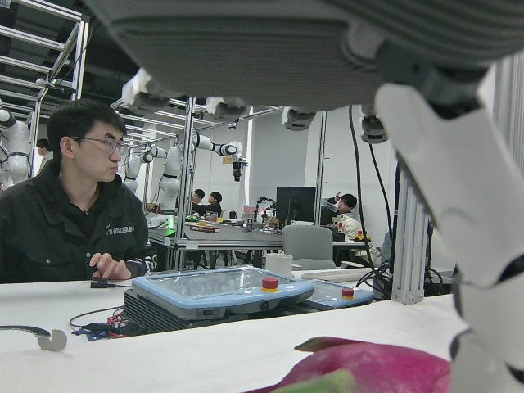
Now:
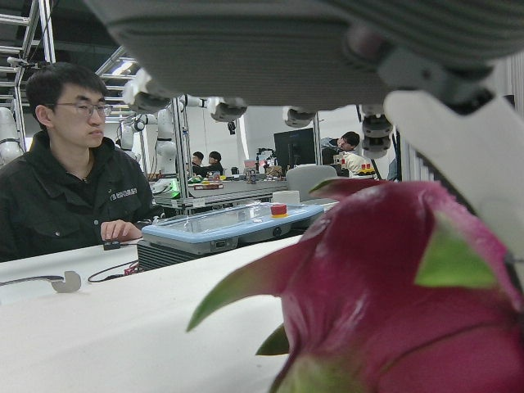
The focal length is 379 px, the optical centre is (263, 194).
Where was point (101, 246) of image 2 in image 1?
[89, 283]
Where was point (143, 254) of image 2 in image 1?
[129, 304]
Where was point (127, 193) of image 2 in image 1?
[124, 230]
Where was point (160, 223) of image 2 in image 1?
[152, 276]
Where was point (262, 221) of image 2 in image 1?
[252, 293]
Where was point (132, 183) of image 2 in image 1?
[131, 221]
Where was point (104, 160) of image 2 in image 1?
[109, 194]
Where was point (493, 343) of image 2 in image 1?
out of view
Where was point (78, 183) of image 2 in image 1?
[78, 214]
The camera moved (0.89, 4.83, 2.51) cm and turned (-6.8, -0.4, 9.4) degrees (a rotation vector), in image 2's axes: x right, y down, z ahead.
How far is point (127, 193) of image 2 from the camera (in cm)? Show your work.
Same point in image 1: (124, 230)
Lens distortion: small
With the camera's turn undone = (124, 230) rotated by (6.8, 0.4, -9.4) degrees = (132, 207)
Parallax in y = 207 - 193 = 14 px
Pixels from centre = 207 - 194 = 13 px
Depth = (focal length · move down - pixels from centre · move ahead) / parallax = (379 · 4.83 - 13 · 2.51) / 14 = (1830.57 - 32.63) / 14 = 1797.94 / 14 = 128.4 cm
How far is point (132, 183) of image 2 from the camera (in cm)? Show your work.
Same point in image 1: (131, 221)
Lens distortion: small
With the camera's turn undone = (131, 221) rotated by (6.8, 0.4, -9.4) degrees = (137, 197)
Parallax in y = 197 - 183 = 14 px
Pixels from centre = 197 - 194 = 3 px
Depth = (focal length · move down - pixels from centre · move ahead) / parallax = (379 · 4.83 - 3 · 2.51) / 14 = (1830.57 - 7.53) / 14 = 1823.04 / 14 = 130.2 cm
